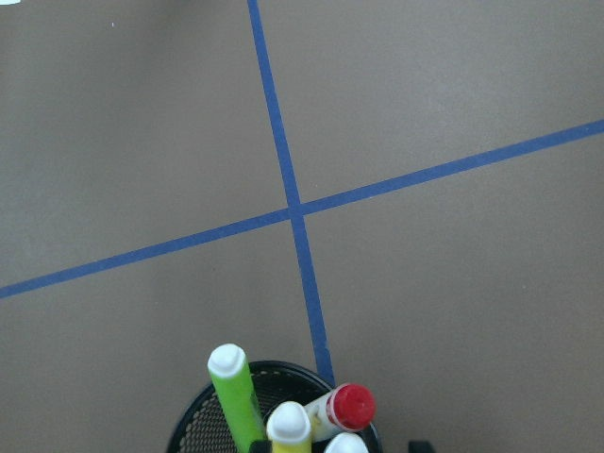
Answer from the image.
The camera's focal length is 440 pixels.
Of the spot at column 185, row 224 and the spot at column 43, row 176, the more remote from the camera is the spot at column 43, row 176.
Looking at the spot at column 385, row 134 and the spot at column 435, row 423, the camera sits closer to the spot at column 435, row 423.
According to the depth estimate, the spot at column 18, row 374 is thirty-four centimetres from the camera.
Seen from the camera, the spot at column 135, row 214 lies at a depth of thirty-seven centimetres.
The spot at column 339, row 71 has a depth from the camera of thirty-eight centimetres.
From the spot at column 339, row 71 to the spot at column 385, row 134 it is eight centimetres.
